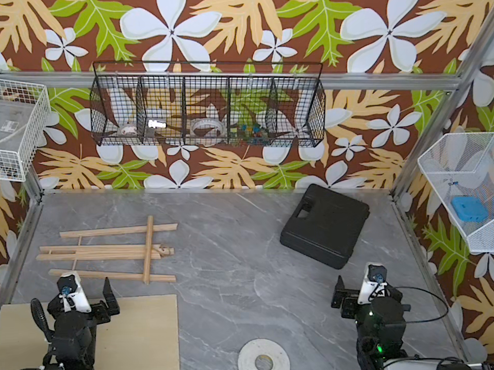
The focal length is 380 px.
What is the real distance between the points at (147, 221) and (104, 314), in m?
0.368
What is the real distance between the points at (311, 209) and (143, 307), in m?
0.559
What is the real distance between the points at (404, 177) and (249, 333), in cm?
73.2
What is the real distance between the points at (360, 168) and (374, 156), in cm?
5.8
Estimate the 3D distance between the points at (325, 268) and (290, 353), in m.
0.276
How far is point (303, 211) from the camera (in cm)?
114.2
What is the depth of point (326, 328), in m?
0.939
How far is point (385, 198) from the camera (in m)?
1.239
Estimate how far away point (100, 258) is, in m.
1.072
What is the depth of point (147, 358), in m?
0.926
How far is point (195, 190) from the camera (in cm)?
126.9
